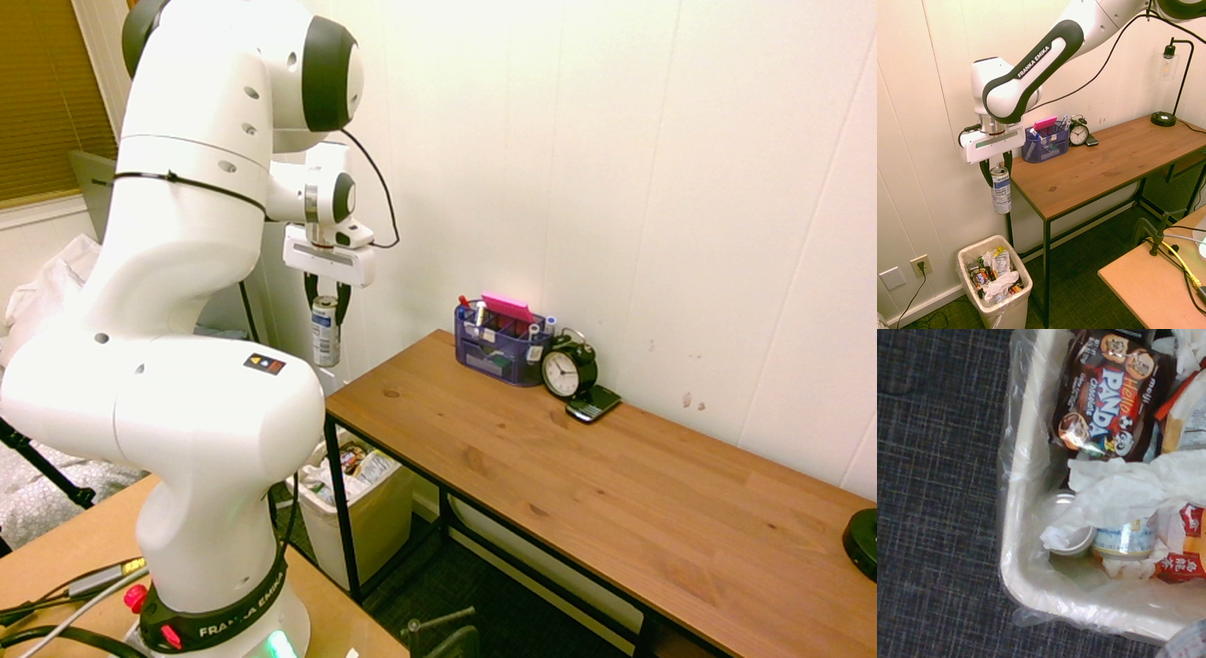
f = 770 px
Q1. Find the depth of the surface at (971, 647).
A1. 108.5 cm.

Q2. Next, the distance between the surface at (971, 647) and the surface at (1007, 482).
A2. 49.3 cm.

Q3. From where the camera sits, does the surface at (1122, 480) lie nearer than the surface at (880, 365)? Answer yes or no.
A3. Yes.

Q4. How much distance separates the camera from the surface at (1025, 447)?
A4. 63.6 cm.

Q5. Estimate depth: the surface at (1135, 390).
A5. 66.9 cm.

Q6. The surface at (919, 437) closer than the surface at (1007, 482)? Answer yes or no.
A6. No.

